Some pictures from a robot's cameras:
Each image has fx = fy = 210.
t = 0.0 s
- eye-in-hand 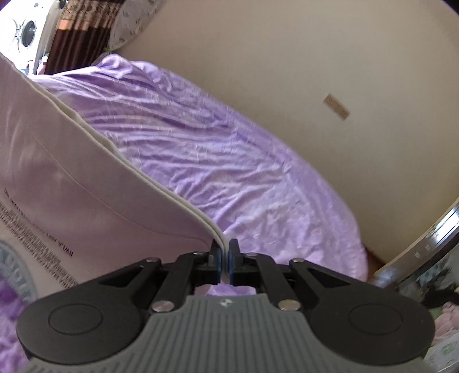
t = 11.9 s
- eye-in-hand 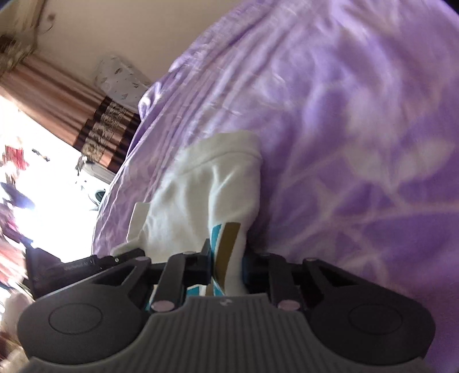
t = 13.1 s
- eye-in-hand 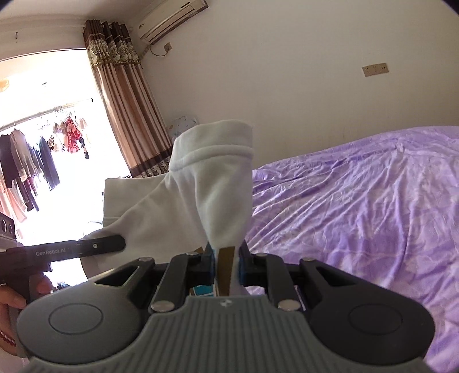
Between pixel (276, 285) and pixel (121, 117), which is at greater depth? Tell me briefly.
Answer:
Pixel (121, 117) is further.
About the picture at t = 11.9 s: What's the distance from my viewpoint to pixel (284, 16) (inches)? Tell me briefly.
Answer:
The depth is 10.0in.
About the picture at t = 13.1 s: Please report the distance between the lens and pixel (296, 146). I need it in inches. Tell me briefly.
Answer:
Roughly 73.3in from the viewpoint.
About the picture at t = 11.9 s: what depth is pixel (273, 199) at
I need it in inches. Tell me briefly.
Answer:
Pixel (273, 199) sits about 5.5in away.
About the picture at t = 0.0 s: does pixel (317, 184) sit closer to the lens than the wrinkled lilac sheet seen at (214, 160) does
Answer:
no
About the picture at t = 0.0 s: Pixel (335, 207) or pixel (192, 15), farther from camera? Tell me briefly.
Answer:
Pixel (192, 15) lies farther out.
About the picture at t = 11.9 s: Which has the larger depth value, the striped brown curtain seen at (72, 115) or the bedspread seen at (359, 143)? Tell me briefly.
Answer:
The striped brown curtain is further.
